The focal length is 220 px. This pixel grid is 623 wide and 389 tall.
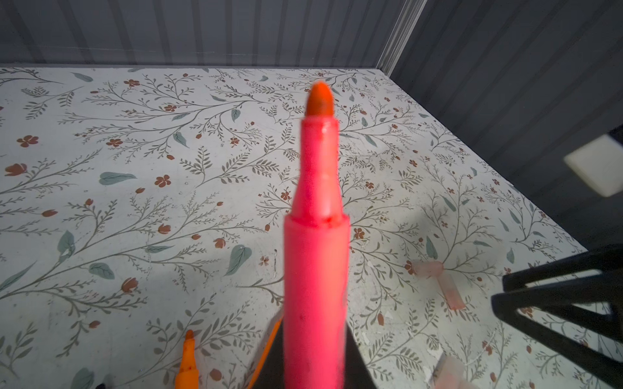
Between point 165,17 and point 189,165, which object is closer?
point 189,165

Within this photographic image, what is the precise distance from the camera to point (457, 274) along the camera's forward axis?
0.946 feet

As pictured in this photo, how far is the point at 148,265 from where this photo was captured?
0.200m

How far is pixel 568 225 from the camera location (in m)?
0.453

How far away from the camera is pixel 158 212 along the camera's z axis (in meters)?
0.231

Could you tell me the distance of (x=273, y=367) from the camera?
6.4 centimetres

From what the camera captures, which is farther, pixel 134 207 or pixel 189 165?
pixel 189 165

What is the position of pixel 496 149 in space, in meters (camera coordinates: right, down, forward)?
(0.442, -0.100, 0.522)

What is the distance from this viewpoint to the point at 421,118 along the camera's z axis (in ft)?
1.753

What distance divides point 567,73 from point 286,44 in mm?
556

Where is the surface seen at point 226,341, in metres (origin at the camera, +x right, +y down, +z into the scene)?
(-0.072, 0.115, 0.183)

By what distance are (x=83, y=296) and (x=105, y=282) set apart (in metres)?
0.015

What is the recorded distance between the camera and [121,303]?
0.179 m

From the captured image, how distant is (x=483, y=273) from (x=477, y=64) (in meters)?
0.469

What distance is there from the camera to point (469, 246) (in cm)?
32.4

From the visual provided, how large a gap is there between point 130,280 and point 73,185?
0.120m

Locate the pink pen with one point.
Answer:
(315, 286)

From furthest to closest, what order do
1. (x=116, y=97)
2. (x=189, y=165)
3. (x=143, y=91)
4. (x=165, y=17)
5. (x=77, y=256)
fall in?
(x=165, y=17) > (x=143, y=91) > (x=116, y=97) > (x=189, y=165) > (x=77, y=256)
